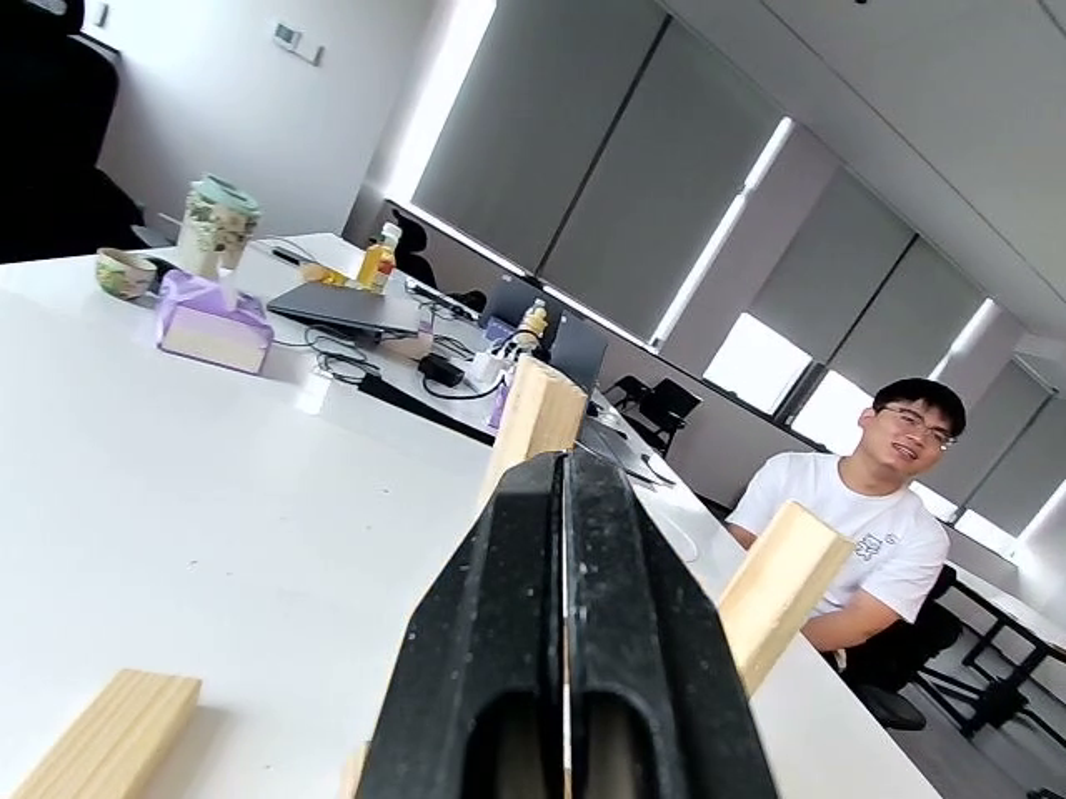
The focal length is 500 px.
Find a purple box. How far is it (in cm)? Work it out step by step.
Position in the image: (197, 325)
Opposite edges: (202, 360), (222, 294)
Size in pixels = sqrt((222 - 202)^2 + (360 - 294)^2) = 69 px
Real size: about 7.7 cm
Depth = focal length * real size / size in pixels = 500 * 7.7 / 69 = 55.8 cm
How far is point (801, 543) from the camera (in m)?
0.253
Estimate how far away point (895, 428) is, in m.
1.054
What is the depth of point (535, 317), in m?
1.587
